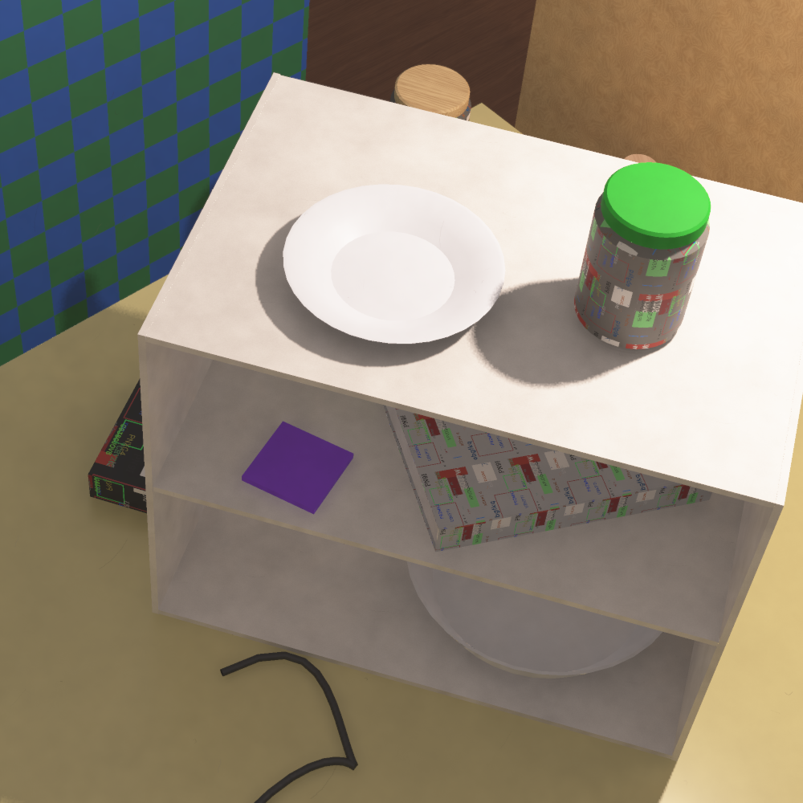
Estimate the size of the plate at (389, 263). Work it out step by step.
Physical size ≈ 15.9 cm
Edge pixels: (283, 263), (503, 263)
Apparent size = 503 - 283 = 220 px
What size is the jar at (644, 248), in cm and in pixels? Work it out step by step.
Physical size ≈ 13.1 cm
Edge pixels: (622, 347), (664, 164)
Apparent size = √((664 - 622)² + (347 - 164)²) = 188 px
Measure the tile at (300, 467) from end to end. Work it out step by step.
Physical size ≈ 6.5 cm
Edge pixels: (261, 449), (334, 484)
Apparent size = √((334 - 261)² + (484 - 449)²) = 81 px
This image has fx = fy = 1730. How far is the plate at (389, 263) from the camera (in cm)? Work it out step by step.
Depth = focal length · physical size / apparent size = 1730 · 15.9 / 220 = 125.0 cm
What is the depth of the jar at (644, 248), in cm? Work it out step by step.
Depth = focal length · physical size / apparent size = 1730 · 13.1 / 188 = 120.5 cm
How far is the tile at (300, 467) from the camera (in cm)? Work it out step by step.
Depth = focal length · physical size / apparent size = 1730 · 6.5 / 81 = 138.8 cm
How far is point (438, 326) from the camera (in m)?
1.21
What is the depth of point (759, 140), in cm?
175.1
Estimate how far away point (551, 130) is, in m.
2.00
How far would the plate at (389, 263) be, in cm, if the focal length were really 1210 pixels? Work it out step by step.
Depth = focal length · physical size / apparent size = 1210 · 15.9 / 220 = 87.5 cm
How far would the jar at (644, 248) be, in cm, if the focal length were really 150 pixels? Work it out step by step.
Depth = focal length · physical size / apparent size = 150 · 13.1 / 188 = 10.5 cm
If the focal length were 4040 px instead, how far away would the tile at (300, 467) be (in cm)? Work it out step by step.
Depth = focal length · physical size / apparent size = 4040 · 6.5 / 81 = 324.2 cm
